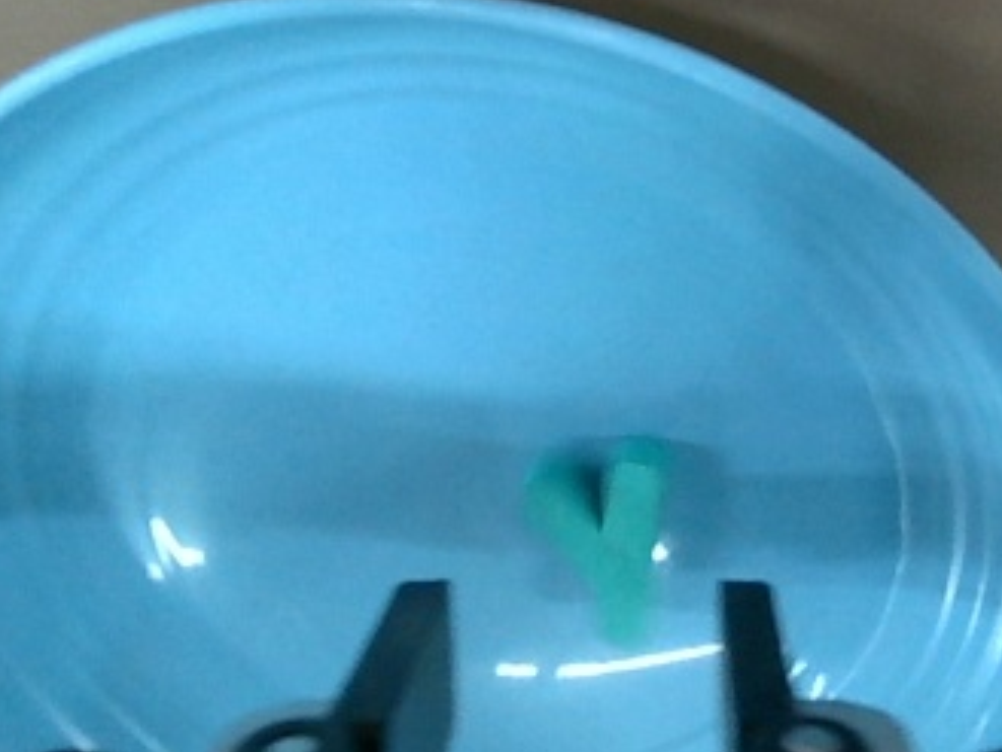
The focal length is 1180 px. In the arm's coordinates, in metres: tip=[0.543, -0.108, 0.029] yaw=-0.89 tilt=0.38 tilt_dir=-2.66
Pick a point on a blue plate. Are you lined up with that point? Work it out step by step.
Blue plate: at (68, 342)
Spot straight below the gripper: (600, 534)
Error right in the picture ≈ -0.081 m
Error up in the picture ≈ 0.032 m
Picture right, in the arm's axes = (cos(yaw), sin(yaw)) = (cos(-0.89), sin(-0.89)) = (0.629, -0.777)
Picture up, in the arm's axes = (-sin(yaw), cos(yaw)) = (0.777, 0.629)
Move = error right · picture right + error up · picture up = -0.081 · (0.629, -0.777) + 0.032 · (0.777, 0.629) = (-0.026, 0.083) m
Goal = tip + move = (0.543, -0.108) + (-0.026, 0.083) = (0.517, -0.025) m
Length of the move = √((-0.026)² + 0.083²) = 0.087 m
Lined up (within 0.02 m)? 0.087 ≥ 0.02, so no
